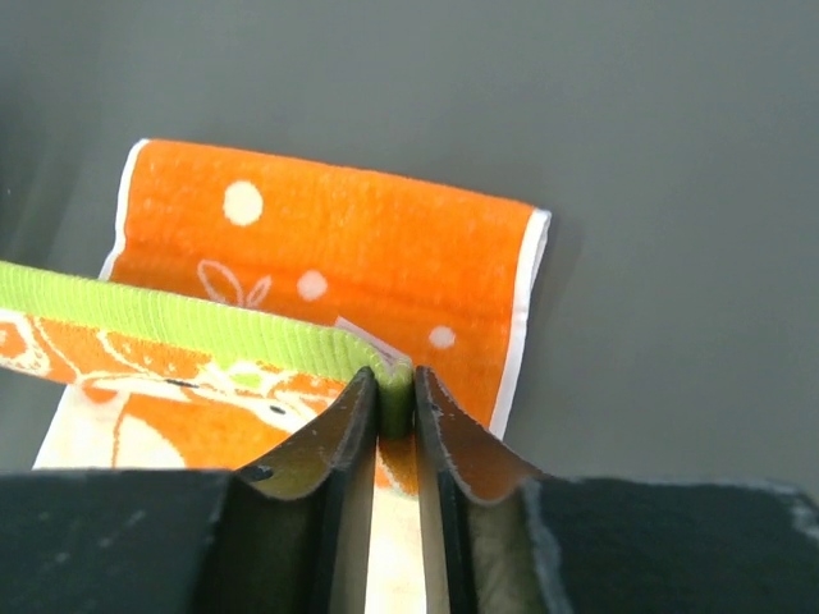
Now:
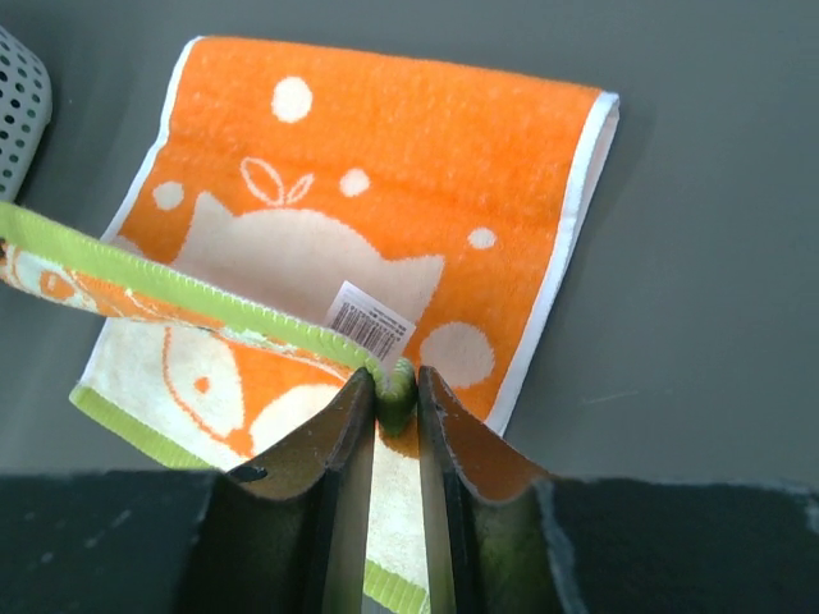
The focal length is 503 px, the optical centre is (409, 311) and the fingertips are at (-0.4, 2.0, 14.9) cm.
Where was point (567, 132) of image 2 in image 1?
[510, 236]
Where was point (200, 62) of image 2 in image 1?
[148, 168]
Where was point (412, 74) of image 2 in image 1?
[360, 182]
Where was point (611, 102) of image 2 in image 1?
[546, 215]
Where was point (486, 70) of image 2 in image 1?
[431, 183]
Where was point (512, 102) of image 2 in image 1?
[457, 210]
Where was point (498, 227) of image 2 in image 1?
[455, 325]
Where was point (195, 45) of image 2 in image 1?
[141, 151]
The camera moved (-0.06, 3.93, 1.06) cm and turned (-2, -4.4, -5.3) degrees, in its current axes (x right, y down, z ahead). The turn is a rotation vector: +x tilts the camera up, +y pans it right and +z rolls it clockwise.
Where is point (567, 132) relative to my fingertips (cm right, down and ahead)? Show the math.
Match in image 1: (510, 236)
Lens distortion: small
Corrected for the turn = (510, 236) rotated by (2, 4.4, 5.3) degrees = (559, 228)
Disparity in y = 228 - 132 = 96 px
Pixels from centre = 228 - 311 = -83 px
Depth = (focal length · move down - pixels from centre · move ahead) / disparity = (503 · 3.93 - (-83) · 1.06) / 96 = (1976.79 - (-87.98)) / 96 = 2064.77 / 96 = 21.5 cm
Right of the camera = (x - centre x) · depth / focal length = (567 - 409) · 21.5 / 503 = 6.8 cm
Down from the camera = (y - centre y) · depth / focal length = (132 - 311) · 21.5 / 503 = -7.7 cm
Offset = (right, down, depth) - fingertips = (6.8, -7.7, 21.5) - (-0.4, 2.0, 14.9) = (7.2, -9.7, 6.6) cm
Between the fingers? no
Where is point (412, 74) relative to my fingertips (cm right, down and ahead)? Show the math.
Match in image 1: (360, 182)
Lens distortion: small
Corrected for the turn = (360, 182) rotated by (2, 4.4, 5.3) degrees = (411, 161)
Disparity in y = 161 - 74 = 87 px
Pixels from centre = 161 - 311 = -150 px
Depth = (focal length · move down - pixels from centre · move ahead) / disparity = (503 · 3.93 - (-150) · 1.06) / 87 = (1976.79 - (-159)) / 87 = 2135.79 / 87 = 24.5 cm
Right of the camera = (x - centre x) · depth / focal length = (412 - 409) · 24.5 / 503 = 0.1 cm
Down from the camera = (y - centre y) · depth / focal length = (74 - 311) · 24.5 / 503 = -11.5 cm
Offset = (right, down, depth) - fingertips = (0.1, -11.5, 24.5) - (-0.4, 2.0, 14.9) = (0.5, -13.5, 9.6) cm
Between the fingers? no
